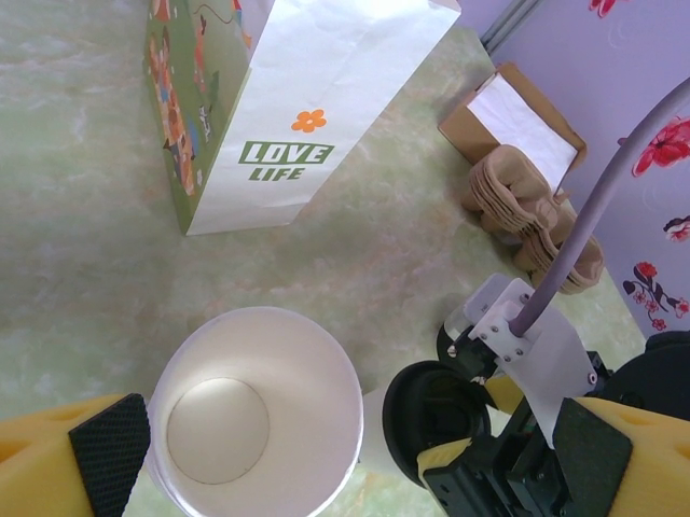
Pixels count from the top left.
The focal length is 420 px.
Find the distance between pixel (69, 453) and the camera. Roughly is fine.
70 mm.
Which lies at a shorter distance from the camera: pixel (125, 423) or pixel (409, 382)?
Pixel (125, 423).
Of pixel (214, 75) and pixel (551, 318), which sits deeper in the scene?
Pixel (214, 75).
Please tell me the depth of pixel (121, 149) as seen from the camera. Roughly is fine.
399 mm.
